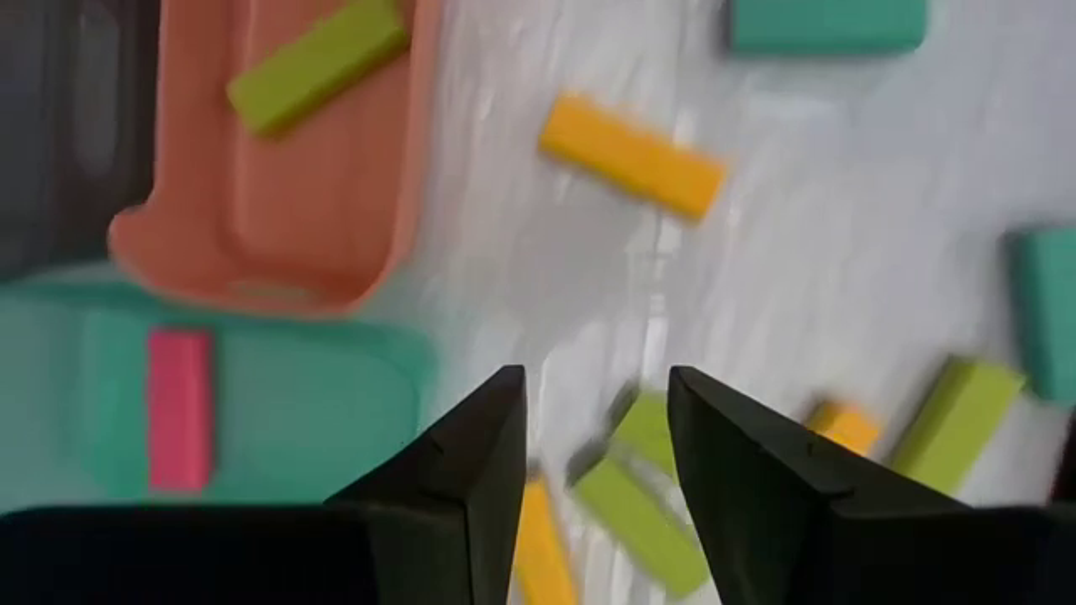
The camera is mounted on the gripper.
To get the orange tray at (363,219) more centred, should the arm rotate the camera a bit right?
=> no
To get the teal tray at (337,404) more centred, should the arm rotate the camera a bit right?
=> no
